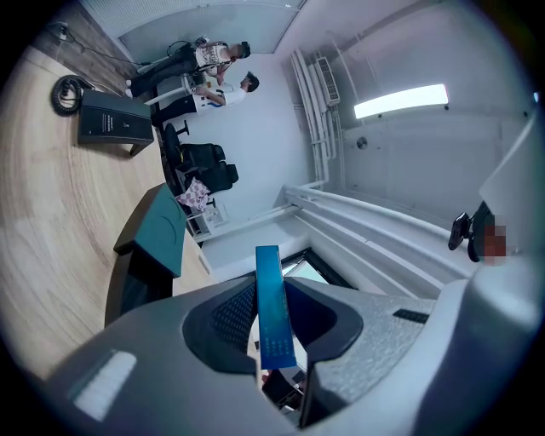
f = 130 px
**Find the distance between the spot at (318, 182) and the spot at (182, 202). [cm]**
About 233 centimeters

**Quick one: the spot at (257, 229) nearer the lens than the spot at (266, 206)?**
Yes

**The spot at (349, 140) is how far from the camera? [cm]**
About 208 centimeters

